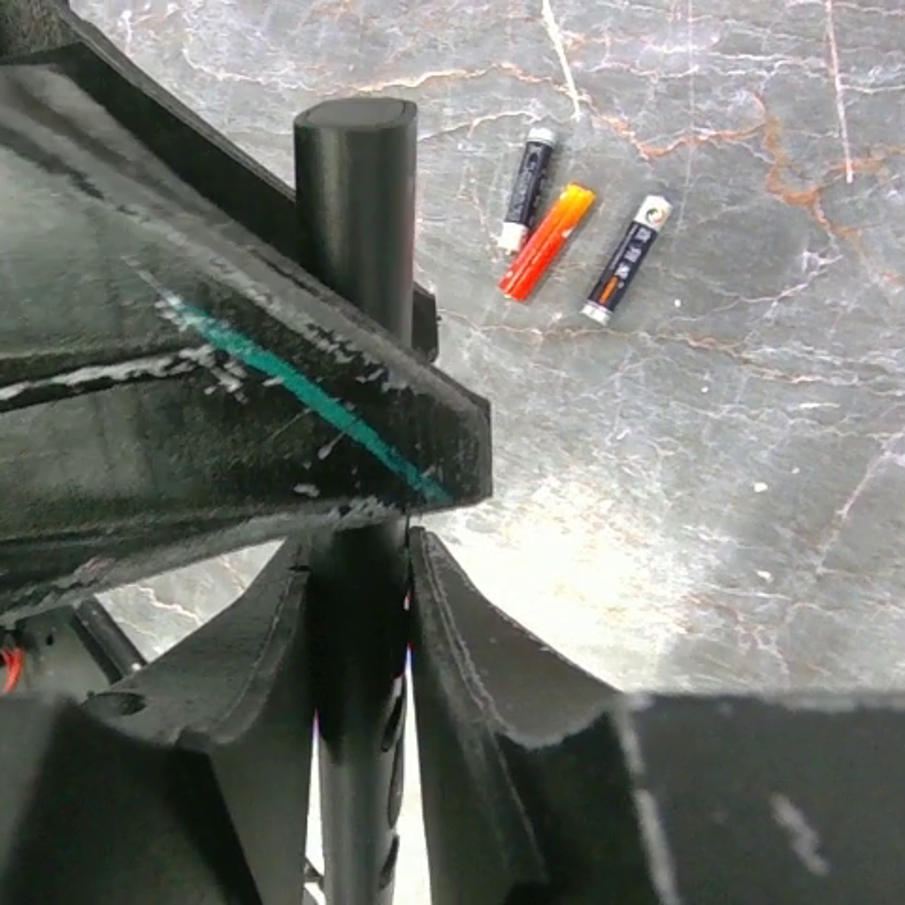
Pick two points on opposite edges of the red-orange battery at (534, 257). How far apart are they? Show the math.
Real size ≈ 4.2 cm
Endpoints: (508, 295), (583, 189)
Apparent size = sqrt((583 - 508)^2 + (295 - 189)^2) = 130 px
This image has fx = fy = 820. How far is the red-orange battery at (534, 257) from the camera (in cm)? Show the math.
Distance = focal length * real size / apparent size = 820 * 4.2 / 130 = 26.5 cm
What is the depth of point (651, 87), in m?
0.27
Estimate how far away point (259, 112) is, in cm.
35.8
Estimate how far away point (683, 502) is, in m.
0.26
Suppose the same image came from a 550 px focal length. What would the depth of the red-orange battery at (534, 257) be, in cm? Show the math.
Distance = focal length * real size / apparent size = 550 * 4.2 / 130 = 17.8 cm
